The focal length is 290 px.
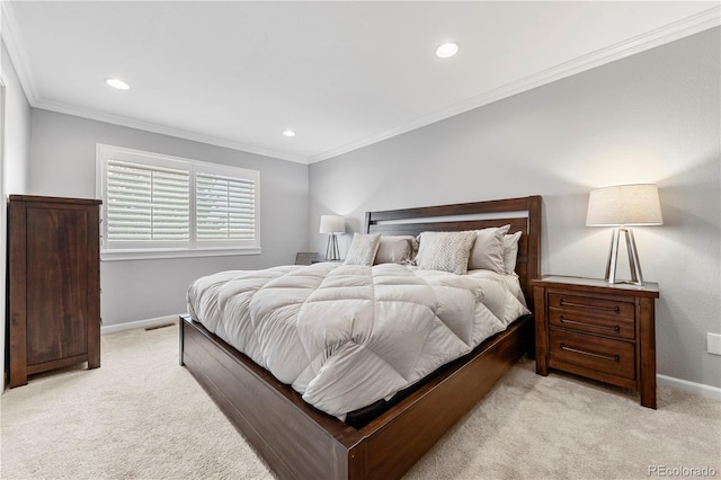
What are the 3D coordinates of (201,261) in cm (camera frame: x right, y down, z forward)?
(-212, 29, 390)

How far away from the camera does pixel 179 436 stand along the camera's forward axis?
4.98 ft

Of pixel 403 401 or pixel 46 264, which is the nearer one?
pixel 403 401

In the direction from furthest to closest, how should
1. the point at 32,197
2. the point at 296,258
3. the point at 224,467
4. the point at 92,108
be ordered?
the point at 296,258 > the point at 92,108 > the point at 32,197 > the point at 224,467

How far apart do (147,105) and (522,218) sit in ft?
12.7

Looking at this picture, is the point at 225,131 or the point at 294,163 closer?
the point at 225,131

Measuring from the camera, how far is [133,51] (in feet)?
7.07

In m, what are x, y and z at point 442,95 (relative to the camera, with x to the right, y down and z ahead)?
(0.80, -1.41, 2.86)

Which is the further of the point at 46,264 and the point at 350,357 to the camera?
the point at 46,264

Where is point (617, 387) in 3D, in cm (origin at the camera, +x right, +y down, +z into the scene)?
(175, 100, 199)

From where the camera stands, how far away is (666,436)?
58.9 inches

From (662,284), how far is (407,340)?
2.09 metres

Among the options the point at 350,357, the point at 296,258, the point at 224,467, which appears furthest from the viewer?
the point at 296,258

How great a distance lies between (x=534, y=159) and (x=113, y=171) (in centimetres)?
436

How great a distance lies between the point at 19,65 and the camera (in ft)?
7.45

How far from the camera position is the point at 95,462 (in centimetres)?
134

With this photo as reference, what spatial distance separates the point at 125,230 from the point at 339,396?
3527 mm

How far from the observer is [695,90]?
6.29ft

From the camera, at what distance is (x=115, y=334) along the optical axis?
318cm

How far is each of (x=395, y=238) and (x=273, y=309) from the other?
211cm

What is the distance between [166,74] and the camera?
2.47m

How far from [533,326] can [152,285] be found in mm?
4069

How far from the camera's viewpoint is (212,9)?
1.80 meters
